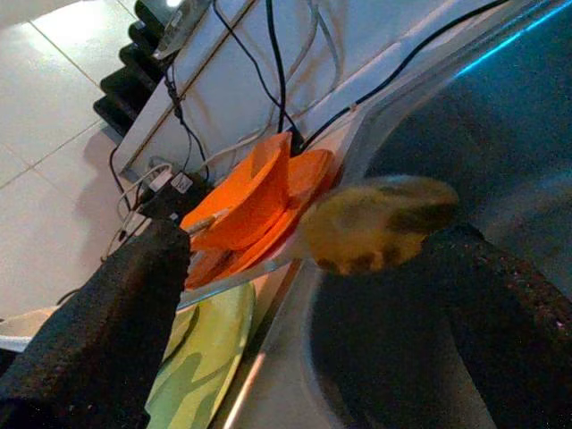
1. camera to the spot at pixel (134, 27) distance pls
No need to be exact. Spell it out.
sixty-four centimetres
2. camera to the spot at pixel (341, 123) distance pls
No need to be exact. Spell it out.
forty-nine centimetres
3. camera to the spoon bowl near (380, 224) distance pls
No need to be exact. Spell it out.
thirteen centimetres
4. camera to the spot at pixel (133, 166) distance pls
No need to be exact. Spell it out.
eighty-five centimetres
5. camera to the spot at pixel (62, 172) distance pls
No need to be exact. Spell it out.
eighty centimetres
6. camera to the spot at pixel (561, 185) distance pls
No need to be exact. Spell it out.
thirty-five centimetres
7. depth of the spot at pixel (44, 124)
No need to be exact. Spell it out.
eighty-one centimetres
